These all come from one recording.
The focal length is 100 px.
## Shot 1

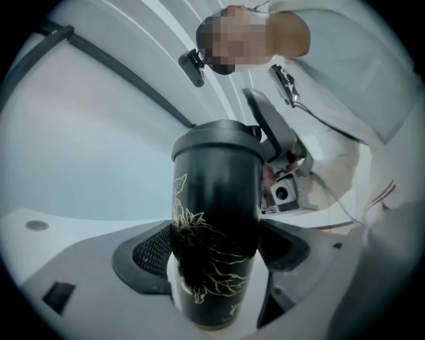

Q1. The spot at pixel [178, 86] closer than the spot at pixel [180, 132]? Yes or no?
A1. yes

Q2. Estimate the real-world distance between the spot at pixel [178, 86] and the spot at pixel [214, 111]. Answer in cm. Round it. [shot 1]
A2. Around 70cm, point to point.

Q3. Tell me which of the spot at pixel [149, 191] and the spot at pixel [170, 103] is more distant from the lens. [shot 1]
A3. The spot at pixel [170, 103] is farther.

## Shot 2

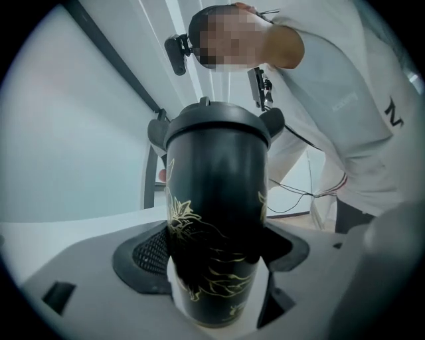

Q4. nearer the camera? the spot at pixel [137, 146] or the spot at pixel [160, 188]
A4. It looks like the spot at pixel [137, 146] is nearer.

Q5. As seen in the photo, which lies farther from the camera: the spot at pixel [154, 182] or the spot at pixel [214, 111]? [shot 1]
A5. The spot at pixel [214, 111], it's more distant.

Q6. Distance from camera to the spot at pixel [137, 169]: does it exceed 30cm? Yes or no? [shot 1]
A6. yes

